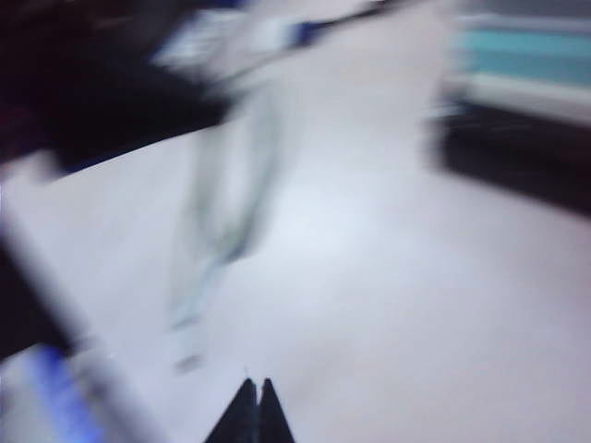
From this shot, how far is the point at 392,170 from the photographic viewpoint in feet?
1.221

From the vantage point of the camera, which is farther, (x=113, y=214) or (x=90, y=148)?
(x=113, y=214)

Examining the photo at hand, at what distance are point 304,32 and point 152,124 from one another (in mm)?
385

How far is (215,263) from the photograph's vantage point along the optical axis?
42.4cm

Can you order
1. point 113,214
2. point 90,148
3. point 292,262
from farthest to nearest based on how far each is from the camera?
point 113,214 > point 292,262 > point 90,148

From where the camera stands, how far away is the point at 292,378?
323mm

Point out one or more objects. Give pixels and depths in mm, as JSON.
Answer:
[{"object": "coil", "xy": [230, 198], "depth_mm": 460}]

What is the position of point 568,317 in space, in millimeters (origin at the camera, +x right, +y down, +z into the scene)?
(162, 59, 255)

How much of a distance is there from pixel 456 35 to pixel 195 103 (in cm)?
32.7

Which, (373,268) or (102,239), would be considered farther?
(102,239)

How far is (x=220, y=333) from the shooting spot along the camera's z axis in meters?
0.379

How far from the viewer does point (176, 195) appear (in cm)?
51.3

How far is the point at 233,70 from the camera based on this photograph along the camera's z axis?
590mm

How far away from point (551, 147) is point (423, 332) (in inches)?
5.79

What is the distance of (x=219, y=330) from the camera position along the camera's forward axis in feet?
1.249

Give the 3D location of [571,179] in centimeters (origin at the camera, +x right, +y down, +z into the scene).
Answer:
(17.2, -2.6, 26.8)

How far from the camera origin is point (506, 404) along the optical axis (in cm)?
25.0

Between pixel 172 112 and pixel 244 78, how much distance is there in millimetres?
402
